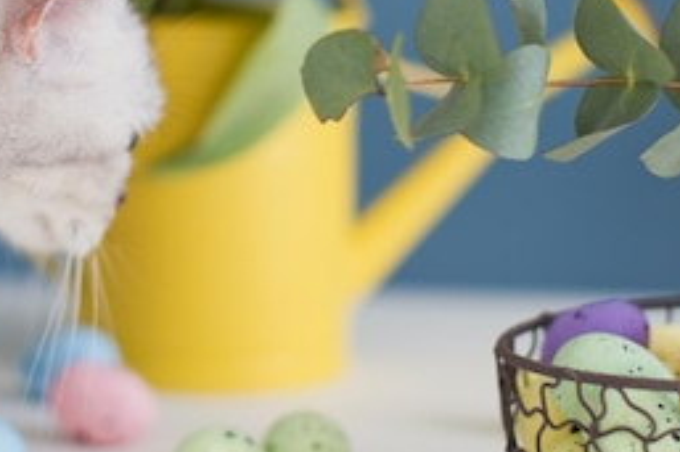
Question: What is the Euclidean distance between the yellow watering can at (260, 226) and the purple easter egg at (596, 321) in centimetres?
Answer: 26.9

Question: Estimate, in the real 3D scene, the distance from the point at (189, 75) to the point at (289, 307). In centimetres, please.
Answer: 10.0

Question: The purple easter egg at (596, 321) — depth in centimetres?
Answer: 94.6

Question: At what distance from the camera does the point at (189, 75) appear in centimetres?
Answer: 118.6

Question: Camera-to-yellow watering can range in centimetres?
Answer: 119.6

Question: Please determine whether the point at (604, 257) is closer to the camera than the point at (289, 307).
Answer: No

